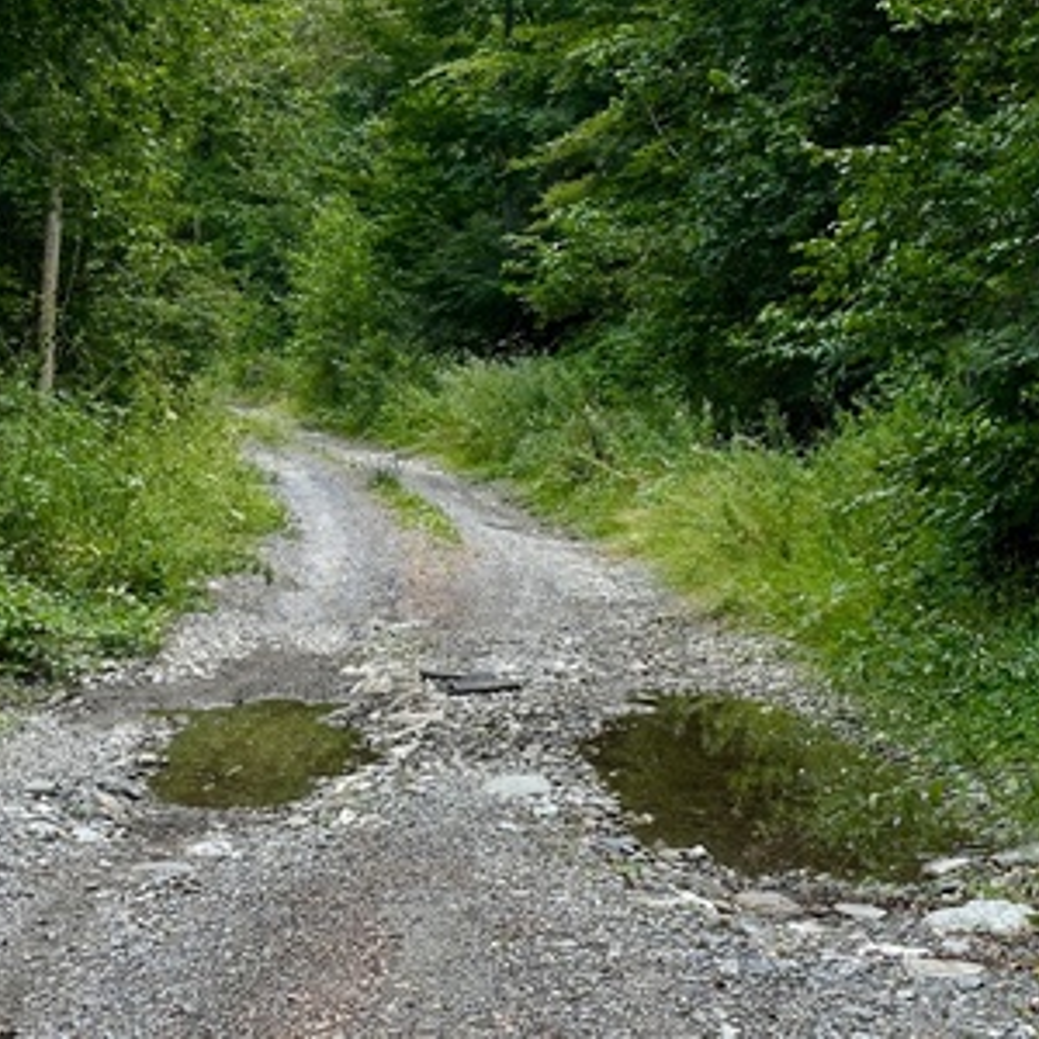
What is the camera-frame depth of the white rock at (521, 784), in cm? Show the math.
Edges: (483, 787), (551, 786)
Actual size across the line of sight ~ 32.1 cm
Size in the image = sqrt((551 - 483)**2 + (787 - 786)**2) = 68 px
Focal length ~ 1310 px
Depth = focal length * actual size / size in the image = 1310 * 32.1 / 68 = 618.4 cm
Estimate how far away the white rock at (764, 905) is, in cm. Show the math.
Edges: (733, 897), (804, 910)
Actual size across the line of sight ~ 26.9 cm
Size in the image = sqrt((804 - 733)**2 + (910 - 897)**2) = 72 px
Depth = focal length * actual size / size in the image = 1310 * 26.9 / 72 = 489.4 cm
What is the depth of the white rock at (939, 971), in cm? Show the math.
Edges: (903, 964), (986, 979)
Actual size across the line of sight ~ 26.7 cm
Size in the image = sqrt((986 - 903)**2 + (979 - 964)**2) = 84 px
Depth = focal length * actual size / size in the image = 1310 * 26.7 / 84 = 416.4 cm
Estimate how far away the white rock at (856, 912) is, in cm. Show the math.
Edges: (832, 909), (887, 914)
Actual size across the line of sight ~ 20.2 cm
Size in the image = sqrt((887 - 832)**2 + (914 - 909)**2) = 55 px
Depth = focal length * actual size / size in the image = 1310 * 20.2 / 55 = 481.1 cm
